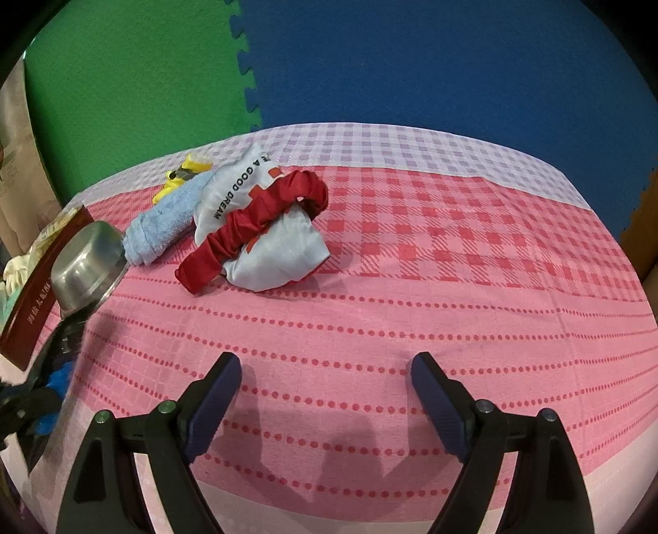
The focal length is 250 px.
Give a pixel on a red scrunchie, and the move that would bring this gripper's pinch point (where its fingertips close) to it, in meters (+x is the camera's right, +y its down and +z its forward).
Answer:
(255, 228), offset (-0.036, -0.065, -0.004)

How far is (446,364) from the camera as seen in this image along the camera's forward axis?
107mm

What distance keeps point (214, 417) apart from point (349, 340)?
0.240 feet

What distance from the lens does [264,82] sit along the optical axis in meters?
0.305

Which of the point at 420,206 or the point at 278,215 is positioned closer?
the point at 278,215

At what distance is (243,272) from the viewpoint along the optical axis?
136 millimetres

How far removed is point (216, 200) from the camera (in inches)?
5.27

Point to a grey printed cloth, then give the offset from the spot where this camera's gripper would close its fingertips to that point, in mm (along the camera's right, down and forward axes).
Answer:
(280,255), offset (-22, -50, -9)

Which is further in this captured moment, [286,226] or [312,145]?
[312,145]

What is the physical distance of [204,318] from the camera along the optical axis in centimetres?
14.1

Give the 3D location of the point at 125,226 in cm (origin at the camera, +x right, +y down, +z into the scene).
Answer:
(-24.9, -7.1, 23.9)

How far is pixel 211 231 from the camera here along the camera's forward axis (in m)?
0.142

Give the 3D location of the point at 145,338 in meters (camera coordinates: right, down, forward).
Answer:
(-0.119, 0.037, 0.134)

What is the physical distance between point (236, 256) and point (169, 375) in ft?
0.266

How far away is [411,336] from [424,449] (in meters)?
0.057

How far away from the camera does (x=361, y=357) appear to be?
0.116 m

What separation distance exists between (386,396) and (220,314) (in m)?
0.102

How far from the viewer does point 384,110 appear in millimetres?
318

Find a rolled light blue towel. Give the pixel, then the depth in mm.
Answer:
(165, 220), 175 mm

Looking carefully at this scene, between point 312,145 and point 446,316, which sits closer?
point 446,316
